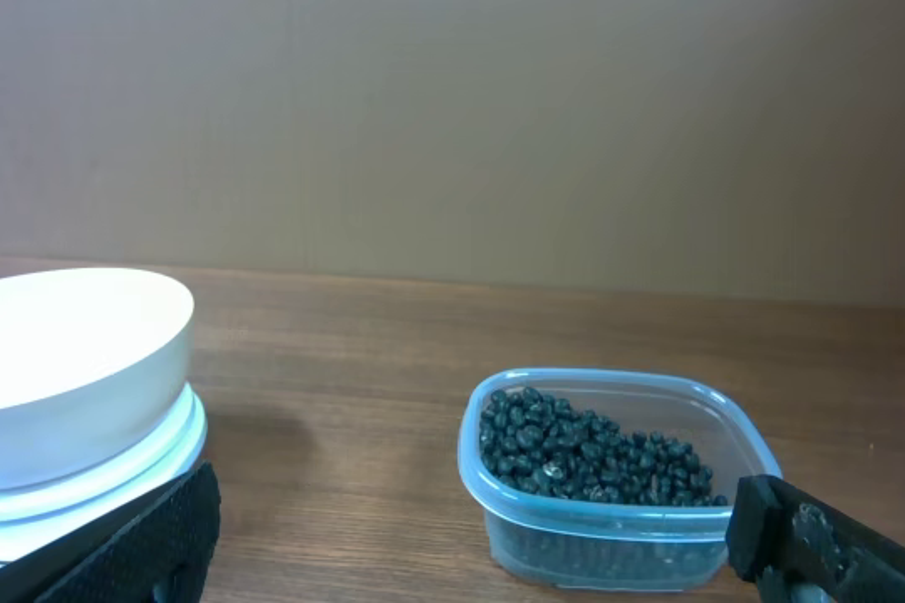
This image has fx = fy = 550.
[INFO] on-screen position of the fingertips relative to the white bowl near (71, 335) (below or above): below
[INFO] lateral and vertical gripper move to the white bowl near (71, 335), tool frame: 11.2 inches left, then 4.1 inches down
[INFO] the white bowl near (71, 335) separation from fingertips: 15.4 inches
